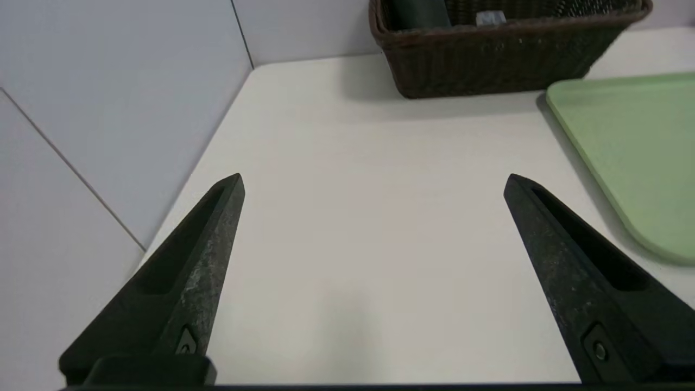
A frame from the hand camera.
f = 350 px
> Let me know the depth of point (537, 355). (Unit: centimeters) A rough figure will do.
23 cm
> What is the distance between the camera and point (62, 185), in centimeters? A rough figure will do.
27 cm
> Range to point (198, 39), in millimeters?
462 mm
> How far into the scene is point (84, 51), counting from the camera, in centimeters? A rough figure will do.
29 cm
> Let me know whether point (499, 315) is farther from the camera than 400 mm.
no
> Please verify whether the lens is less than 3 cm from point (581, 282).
no
